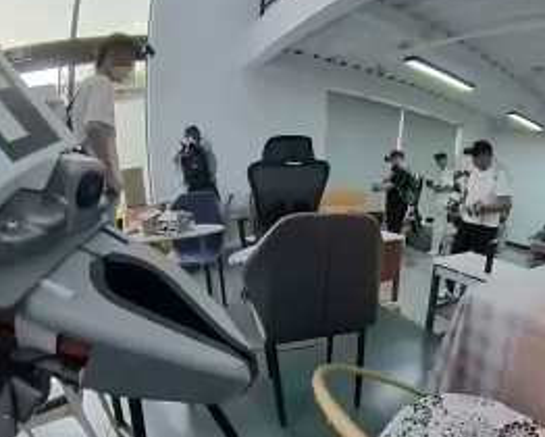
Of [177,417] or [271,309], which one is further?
[177,417]

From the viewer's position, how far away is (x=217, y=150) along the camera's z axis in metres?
4.30

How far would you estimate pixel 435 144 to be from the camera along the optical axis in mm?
5155

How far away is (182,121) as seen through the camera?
416.5 cm

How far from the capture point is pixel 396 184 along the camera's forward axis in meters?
3.63

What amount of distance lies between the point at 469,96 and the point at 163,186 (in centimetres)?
460.0

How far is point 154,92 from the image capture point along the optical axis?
13.258 ft

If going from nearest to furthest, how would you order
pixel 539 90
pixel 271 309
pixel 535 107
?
pixel 271 309 < pixel 539 90 < pixel 535 107

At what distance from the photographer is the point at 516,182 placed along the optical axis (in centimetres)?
493.6

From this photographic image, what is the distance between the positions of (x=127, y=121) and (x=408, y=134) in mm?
3993

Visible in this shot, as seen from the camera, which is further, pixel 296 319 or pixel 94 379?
pixel 296 319

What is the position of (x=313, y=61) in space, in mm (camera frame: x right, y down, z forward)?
(441, -2166, 4483)

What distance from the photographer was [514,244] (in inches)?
191.78

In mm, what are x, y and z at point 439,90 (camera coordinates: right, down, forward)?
(2465, -2224, 4754)

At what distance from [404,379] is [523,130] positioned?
5910 millimetres

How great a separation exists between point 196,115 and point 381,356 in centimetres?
367.2

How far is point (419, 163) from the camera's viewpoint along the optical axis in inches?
201.31

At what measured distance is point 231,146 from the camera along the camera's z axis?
4342 mm

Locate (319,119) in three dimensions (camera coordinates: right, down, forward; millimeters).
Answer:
(598, -1397, 4633)

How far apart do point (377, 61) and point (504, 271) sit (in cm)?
372.6

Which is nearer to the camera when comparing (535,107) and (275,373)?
(275,373)

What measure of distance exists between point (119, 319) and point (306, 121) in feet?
15.40

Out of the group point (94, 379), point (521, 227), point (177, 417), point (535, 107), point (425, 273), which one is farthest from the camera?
point (521, 227)
